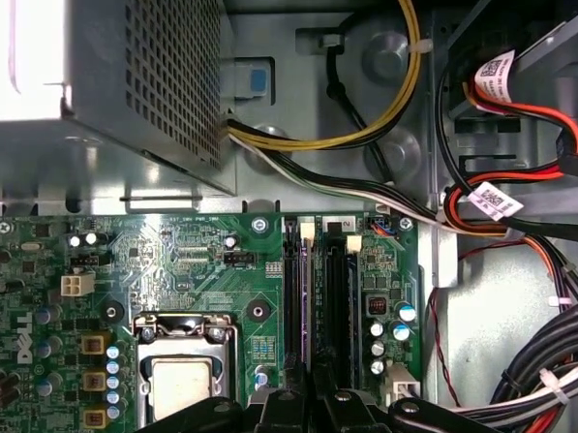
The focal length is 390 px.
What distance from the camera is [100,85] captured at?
6.1 cm

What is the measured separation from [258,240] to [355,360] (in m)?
0.073

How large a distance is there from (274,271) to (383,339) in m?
0.061

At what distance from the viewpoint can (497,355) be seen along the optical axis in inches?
8.01

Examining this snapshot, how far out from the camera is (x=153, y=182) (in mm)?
132

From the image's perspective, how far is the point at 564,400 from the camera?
13.2 centimetres

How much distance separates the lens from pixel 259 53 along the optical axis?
20.5 centimetres

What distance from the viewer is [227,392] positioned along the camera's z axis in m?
0.185

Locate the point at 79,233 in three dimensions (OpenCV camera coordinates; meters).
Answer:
(-0.107, 0.009, 0.193)

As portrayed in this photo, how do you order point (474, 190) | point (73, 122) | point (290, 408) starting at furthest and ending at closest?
point (474, 190) → point (290, 408) → point (73, 122)

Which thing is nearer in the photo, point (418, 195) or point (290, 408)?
point (290, 408)

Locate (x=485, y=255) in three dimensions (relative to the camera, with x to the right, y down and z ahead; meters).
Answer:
(0.104, 0.021, 0.204)

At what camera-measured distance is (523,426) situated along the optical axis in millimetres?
140

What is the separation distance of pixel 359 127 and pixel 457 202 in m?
0.063

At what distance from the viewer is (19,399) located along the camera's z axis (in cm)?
19.2

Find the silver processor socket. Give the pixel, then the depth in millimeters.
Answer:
(183,379), 185 millimeters
